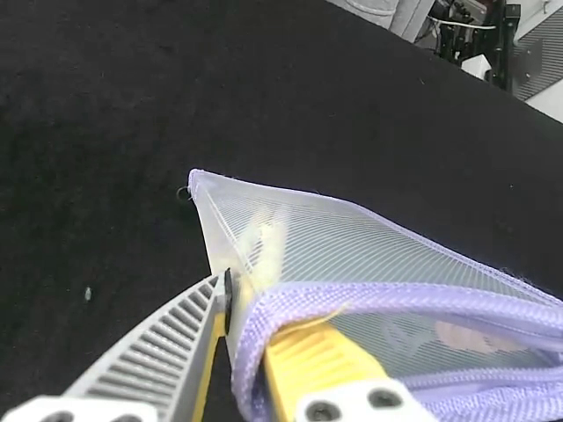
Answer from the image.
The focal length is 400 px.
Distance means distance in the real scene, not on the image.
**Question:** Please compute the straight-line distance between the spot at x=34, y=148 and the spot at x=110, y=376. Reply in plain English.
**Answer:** distance from the spot at x=34, y=148 to the spot at x=110, y=376 is roughly 24.9 centimetres

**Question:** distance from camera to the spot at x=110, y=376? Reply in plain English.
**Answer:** The camera sees the spot at x=110, y=376 at a depth of 8.3 centimetres.

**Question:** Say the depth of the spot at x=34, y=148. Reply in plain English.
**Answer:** Looking through the camera, the spot at x=34, y=148 is about 28.0 centimetres away.

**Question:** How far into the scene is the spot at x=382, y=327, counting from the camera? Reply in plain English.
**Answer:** The camera sees the spot at x=382, y=327 at a depth of 15.5 centimetres.

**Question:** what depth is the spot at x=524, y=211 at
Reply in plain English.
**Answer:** The spot at x=524, y=211 is at a depth of 37.9 centimetres.

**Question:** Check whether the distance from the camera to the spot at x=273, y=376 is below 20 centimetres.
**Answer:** Yes

